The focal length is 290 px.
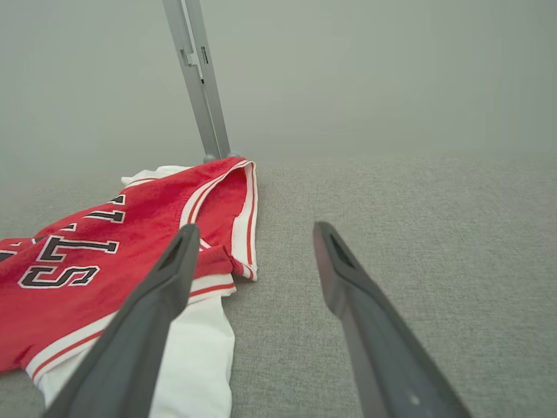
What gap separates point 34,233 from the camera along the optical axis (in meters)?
0.327

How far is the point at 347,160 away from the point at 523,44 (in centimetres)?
52.5

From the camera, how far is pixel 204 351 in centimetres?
18.7

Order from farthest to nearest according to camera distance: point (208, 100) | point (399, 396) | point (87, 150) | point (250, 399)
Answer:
point (87, 150), point (208, 100), point (250, 399), point (399, 396)

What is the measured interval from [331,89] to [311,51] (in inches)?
3.71

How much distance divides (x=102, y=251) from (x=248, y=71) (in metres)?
0.547

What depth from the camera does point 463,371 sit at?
17.7cm

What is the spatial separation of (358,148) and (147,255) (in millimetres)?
629

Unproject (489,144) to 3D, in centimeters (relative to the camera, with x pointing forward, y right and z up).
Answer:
(74.1, 51.2, 15.8)

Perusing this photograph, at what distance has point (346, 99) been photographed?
69.3 centimetres

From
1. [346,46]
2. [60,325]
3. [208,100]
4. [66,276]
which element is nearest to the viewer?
[60,325]

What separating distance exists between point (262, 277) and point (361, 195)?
15.8 cm

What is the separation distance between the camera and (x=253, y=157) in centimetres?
78.9

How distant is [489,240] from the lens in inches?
10.32

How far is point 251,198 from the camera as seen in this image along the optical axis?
32.6 cm

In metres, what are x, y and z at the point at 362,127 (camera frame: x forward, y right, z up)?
(0.730, 0.207, 0.201)

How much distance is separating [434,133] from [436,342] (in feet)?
2.175

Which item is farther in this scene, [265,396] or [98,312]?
[98,312]

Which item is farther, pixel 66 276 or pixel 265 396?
pixel 66 276

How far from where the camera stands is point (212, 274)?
0.219 m

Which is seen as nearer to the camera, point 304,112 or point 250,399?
point 250,399

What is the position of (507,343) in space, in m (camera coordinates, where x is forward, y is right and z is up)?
(0.189, 0.142, -0.084)

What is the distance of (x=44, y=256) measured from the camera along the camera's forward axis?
245 millimetres
